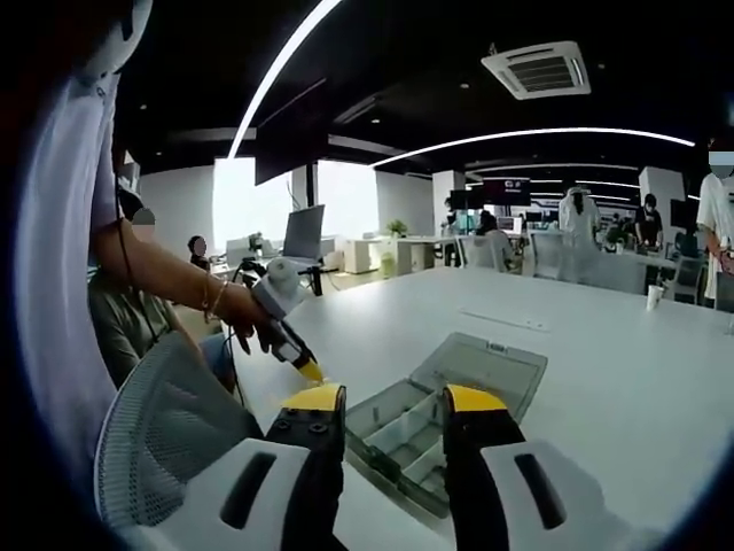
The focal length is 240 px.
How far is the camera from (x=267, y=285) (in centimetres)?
30.9

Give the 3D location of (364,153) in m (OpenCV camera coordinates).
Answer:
(-0.494, -2.979, 5.114)

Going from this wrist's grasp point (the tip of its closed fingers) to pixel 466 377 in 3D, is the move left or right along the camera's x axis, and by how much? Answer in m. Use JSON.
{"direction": "right", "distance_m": 0.099}

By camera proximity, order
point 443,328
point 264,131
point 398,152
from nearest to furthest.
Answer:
point 443,328 → point 264,131 → point 398,152

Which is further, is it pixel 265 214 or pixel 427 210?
pixel 427 210

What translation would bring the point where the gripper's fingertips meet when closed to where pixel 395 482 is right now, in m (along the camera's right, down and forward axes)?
(-0.002, 0.144, 0.049)

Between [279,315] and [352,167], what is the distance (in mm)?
5591

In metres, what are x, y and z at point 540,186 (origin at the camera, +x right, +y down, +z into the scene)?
(3.882, -2.341, 4.811)

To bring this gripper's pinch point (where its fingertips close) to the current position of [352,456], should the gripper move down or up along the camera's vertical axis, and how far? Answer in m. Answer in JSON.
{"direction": "down", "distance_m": 0.147}

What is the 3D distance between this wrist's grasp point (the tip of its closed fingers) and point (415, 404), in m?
0.207

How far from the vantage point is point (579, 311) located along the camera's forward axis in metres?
0.566

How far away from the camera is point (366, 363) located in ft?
1.440

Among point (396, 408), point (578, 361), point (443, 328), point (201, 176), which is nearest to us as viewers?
point (396, 408)

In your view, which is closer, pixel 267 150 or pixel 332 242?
pixel 267 150

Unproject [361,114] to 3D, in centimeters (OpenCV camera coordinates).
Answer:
(-39.4, -279.6, 337.2)

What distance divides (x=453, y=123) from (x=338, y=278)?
12.044ft

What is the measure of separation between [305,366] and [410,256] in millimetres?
4332

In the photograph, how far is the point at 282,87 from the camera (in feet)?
6.920

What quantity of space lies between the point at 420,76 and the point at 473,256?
2.319 meters

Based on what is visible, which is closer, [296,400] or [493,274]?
[296,400]

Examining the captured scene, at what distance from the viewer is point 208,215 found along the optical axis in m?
3.427

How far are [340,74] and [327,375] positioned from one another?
325.8 centimetres

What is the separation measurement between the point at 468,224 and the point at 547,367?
3.971 metres

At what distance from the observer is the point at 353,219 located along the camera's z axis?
17.530 ft

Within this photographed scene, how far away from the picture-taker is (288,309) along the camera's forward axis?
1.072 feet

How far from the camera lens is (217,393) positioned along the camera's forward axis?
0.783 feet

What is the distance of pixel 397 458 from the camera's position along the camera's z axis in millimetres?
219
